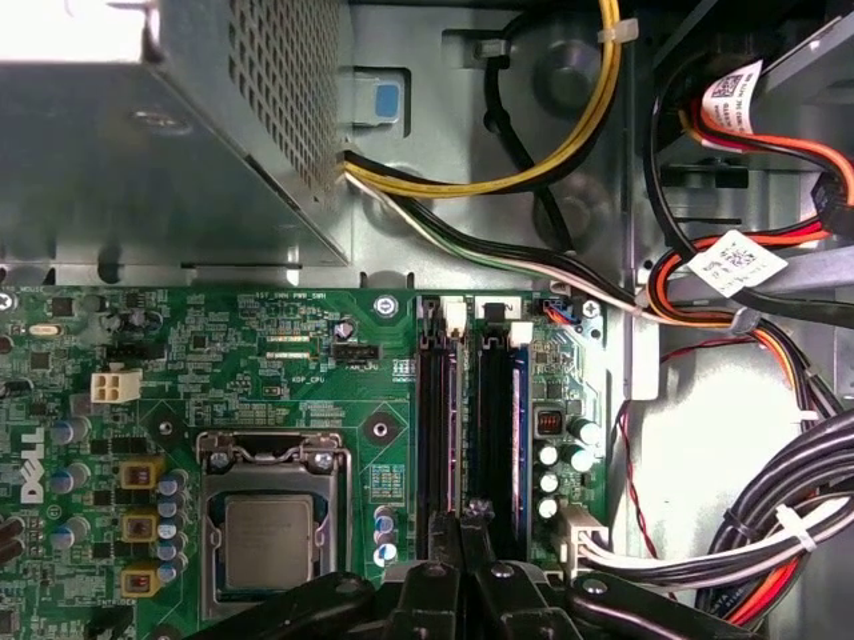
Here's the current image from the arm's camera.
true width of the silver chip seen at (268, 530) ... 0.030 meters
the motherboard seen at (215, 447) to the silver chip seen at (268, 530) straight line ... 0.034 meters
